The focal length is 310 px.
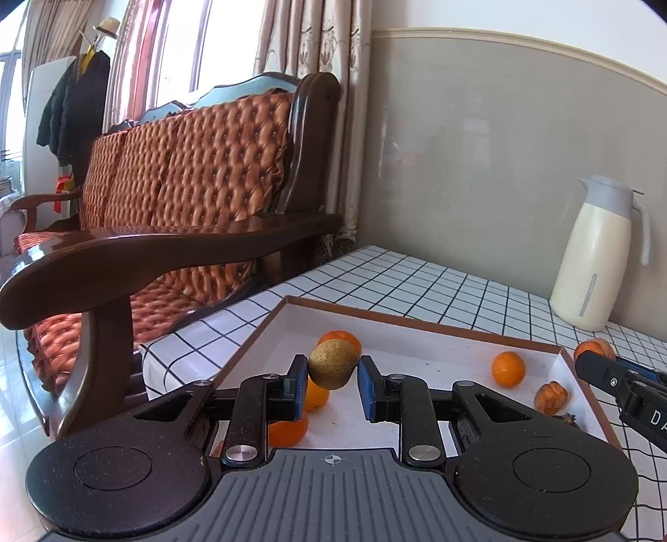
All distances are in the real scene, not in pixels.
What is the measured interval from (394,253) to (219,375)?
21.64 inches

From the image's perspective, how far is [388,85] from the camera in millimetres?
631

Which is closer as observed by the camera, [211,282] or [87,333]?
[87,333]

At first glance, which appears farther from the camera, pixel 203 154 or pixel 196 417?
pixel 203 154

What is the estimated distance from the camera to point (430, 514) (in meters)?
0.042

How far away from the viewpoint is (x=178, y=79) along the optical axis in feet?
3.926

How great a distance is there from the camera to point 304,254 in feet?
2.257

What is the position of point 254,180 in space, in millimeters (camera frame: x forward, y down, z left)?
(638, -237, 174)

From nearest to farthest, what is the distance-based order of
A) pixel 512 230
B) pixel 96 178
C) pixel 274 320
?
pixel 274 320, pixel 512 230, pixel 96 178

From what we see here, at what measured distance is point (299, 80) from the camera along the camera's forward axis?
2.060ft

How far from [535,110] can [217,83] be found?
1.198 meters

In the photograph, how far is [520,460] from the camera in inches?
2.05

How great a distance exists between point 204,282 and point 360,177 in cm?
46.1

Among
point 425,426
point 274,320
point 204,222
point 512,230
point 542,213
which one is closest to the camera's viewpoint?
point 425,426

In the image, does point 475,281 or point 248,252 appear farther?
point 475,281

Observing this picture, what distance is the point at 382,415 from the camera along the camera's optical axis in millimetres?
96

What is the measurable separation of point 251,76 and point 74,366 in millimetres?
928

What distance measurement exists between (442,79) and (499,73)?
13.7cm

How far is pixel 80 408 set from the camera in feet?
0.992

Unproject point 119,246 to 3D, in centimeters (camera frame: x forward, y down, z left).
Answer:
(28.7, -4.7, 24.0)

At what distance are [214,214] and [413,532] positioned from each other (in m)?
0.756

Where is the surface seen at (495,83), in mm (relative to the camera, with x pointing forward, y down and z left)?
(503, -448, -353)

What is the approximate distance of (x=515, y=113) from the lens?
19.87 inches
